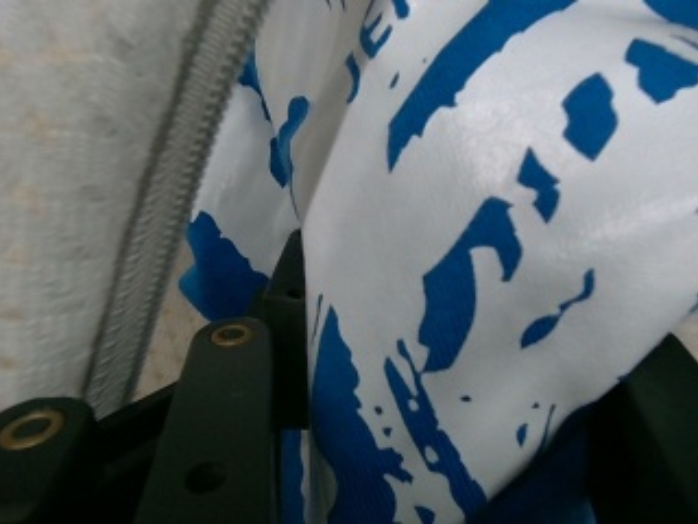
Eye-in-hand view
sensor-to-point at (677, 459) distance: 4.9 centimeters
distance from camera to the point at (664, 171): 4.2 centimeters
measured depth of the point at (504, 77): 4.9 centimeters
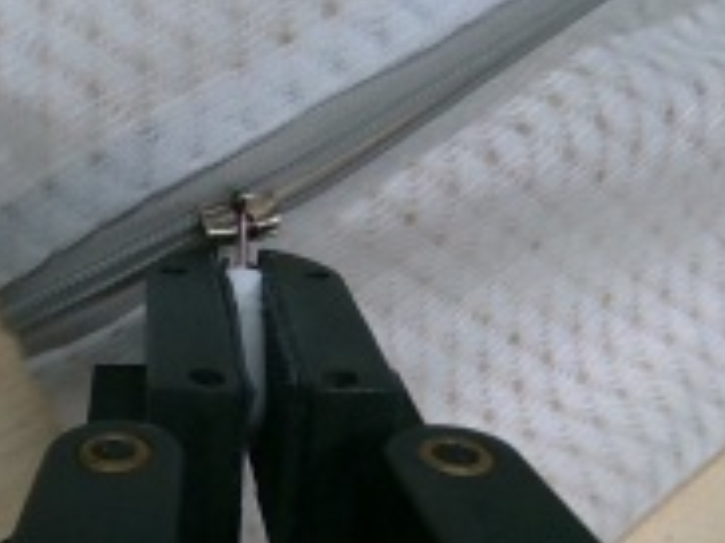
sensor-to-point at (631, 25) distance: 15.9 centimeters
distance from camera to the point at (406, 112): 12.7 centimeters
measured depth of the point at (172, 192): 10.3 centimeters
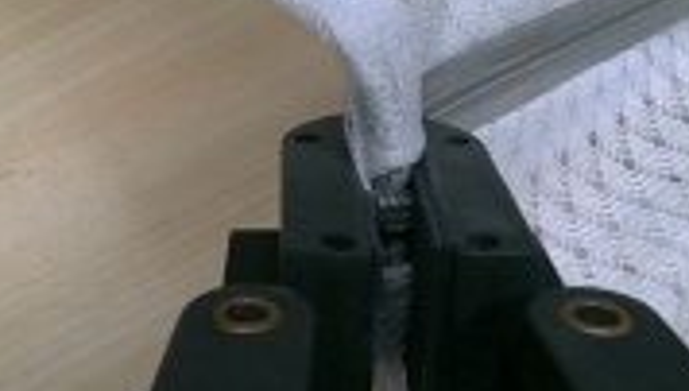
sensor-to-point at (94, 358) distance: 15.2 centimeters
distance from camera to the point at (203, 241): 16.5 centimeters
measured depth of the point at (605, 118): 16.4 centimeters
